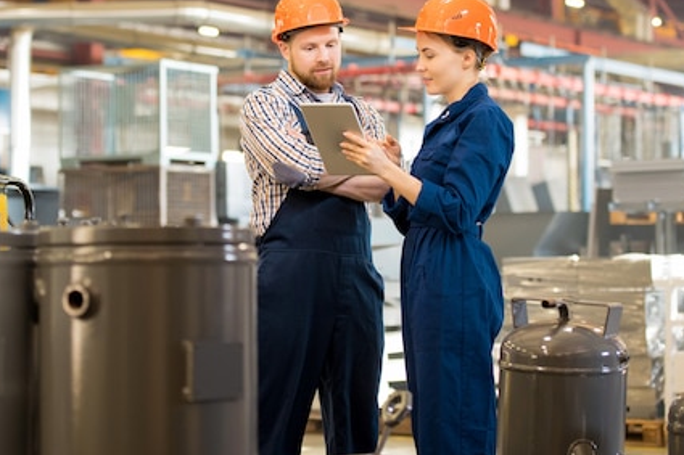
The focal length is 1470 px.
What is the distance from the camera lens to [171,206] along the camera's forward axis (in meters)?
11.3

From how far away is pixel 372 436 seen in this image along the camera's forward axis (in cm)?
423

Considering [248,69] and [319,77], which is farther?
[248,69]

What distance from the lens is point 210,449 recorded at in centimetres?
268

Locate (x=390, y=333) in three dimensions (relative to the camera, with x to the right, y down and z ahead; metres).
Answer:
(0.29, 0.65, 9.01)

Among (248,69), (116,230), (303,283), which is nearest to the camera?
(116,230)

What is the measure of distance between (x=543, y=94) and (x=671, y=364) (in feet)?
27.9

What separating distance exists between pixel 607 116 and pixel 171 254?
14.7m

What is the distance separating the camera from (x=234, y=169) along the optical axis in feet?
39.6

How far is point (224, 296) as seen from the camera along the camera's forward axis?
2711 mm

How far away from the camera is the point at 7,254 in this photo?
278cm

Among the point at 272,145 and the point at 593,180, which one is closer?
the point at 272,145

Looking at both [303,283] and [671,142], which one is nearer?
[303,283]

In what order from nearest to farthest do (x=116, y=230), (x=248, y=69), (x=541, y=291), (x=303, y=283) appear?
(x=116, y=230), (x=303, y=283), (x=541, y=291), (x=248, y=69)

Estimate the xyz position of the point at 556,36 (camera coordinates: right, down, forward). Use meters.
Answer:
(3.00, -2.69, 20.76)

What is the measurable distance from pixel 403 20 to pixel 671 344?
41.6 ft

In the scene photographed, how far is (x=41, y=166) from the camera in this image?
1646 centimetres

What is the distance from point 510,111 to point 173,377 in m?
14.0

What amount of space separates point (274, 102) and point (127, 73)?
26.3ft

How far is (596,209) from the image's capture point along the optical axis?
37.3 feet

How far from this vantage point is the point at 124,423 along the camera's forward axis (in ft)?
8.69

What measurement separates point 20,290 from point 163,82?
29.2 feet

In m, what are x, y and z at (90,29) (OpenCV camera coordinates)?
(-2.88, -2.27, 16.78)
